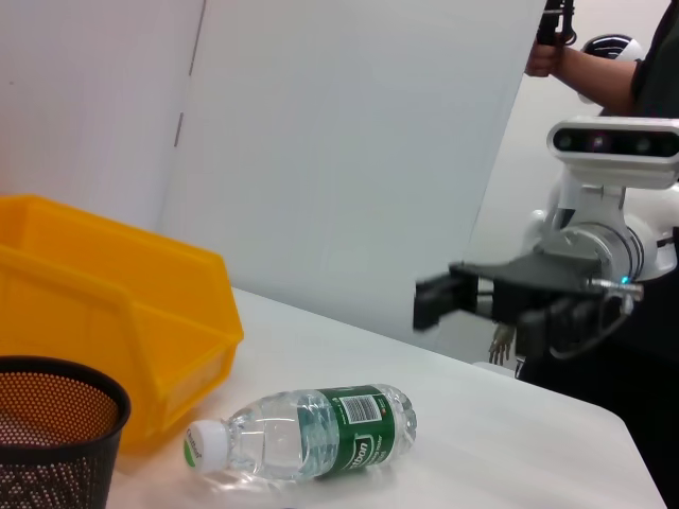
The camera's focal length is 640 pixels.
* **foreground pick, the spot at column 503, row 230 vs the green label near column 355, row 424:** The green label near column 355, row 424.
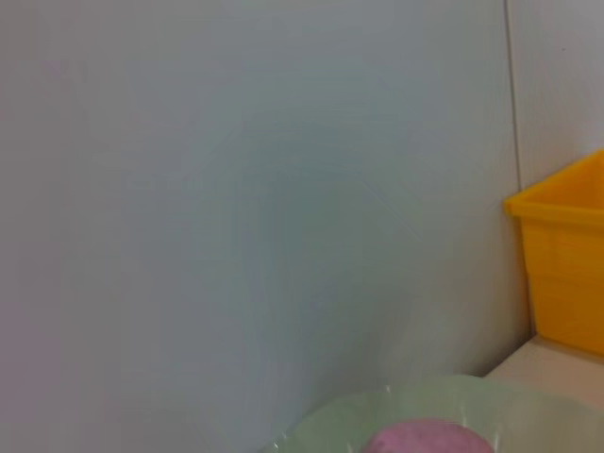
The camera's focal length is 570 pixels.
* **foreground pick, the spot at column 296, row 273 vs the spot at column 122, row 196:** The spot at column 122, row 196.
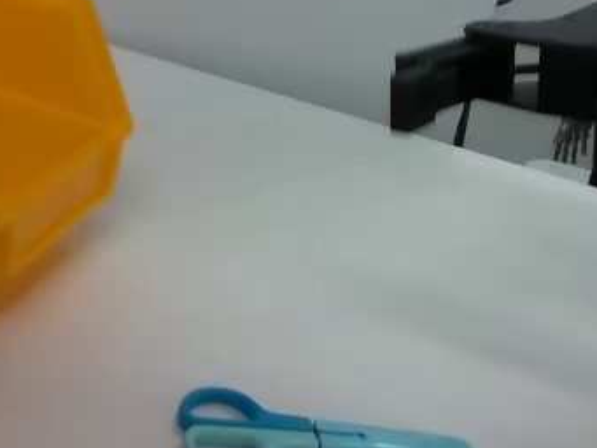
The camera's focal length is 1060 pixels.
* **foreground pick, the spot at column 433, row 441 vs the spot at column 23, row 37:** The spot at column 433, row 441.
